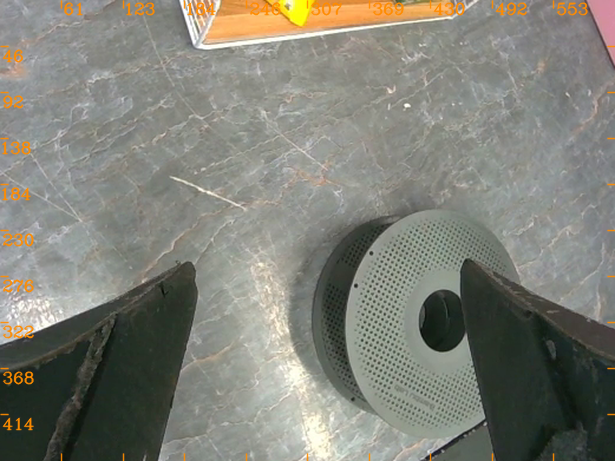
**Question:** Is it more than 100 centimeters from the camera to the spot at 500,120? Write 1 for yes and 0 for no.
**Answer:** 0

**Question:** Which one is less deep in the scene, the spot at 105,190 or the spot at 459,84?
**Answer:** The spot at 105,190 sits closer.

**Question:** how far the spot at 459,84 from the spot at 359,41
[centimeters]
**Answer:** I get 13.4 centimeters.

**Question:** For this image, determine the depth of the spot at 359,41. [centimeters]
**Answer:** Close to 46.7 centimeters.

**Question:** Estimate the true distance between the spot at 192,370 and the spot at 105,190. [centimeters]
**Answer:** Approximately 16.0 centimeters.

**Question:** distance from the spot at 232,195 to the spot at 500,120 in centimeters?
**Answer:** I get 34.1 centimeters.

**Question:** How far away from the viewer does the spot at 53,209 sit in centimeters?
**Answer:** Its depth is about 35.3 centimeters.

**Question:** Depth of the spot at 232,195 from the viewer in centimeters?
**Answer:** 40.6 centimeters, roughly.

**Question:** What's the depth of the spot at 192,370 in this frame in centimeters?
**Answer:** Roughly 38.5 centimeters.

